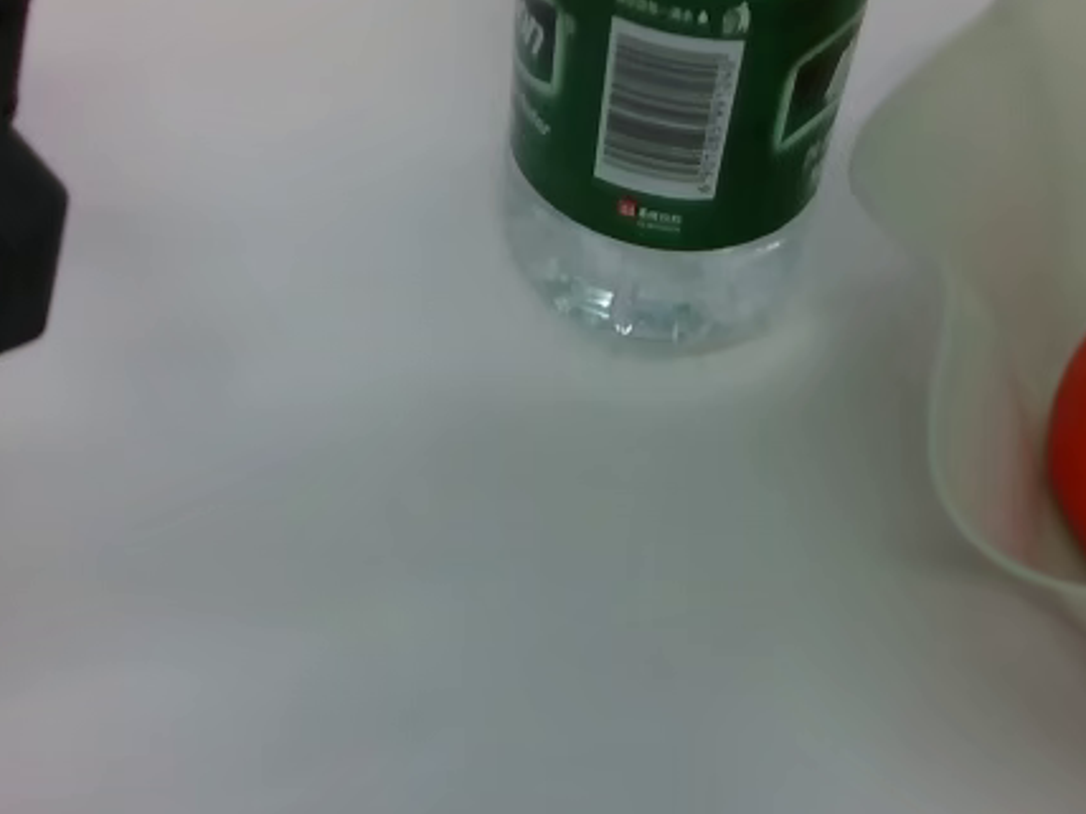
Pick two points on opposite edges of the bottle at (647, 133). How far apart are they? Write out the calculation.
Real size ≈ 5.6 cm
Edge pixels: (512, 126), (829, 143)
Apparent size = √((829 - 512)² + (143 - 126)²) = 317 px
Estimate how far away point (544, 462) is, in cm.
27.9
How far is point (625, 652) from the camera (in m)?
0.256
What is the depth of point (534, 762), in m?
0.242
